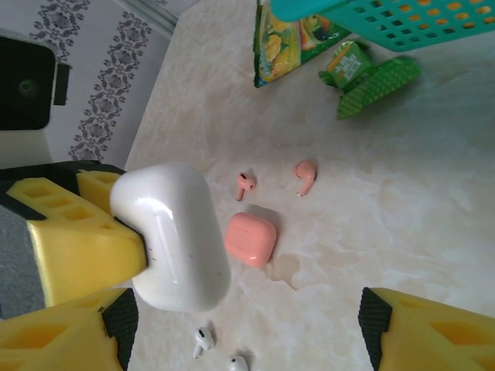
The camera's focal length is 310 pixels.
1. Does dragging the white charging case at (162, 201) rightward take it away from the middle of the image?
No.
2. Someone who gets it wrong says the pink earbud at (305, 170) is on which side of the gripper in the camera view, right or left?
Left.
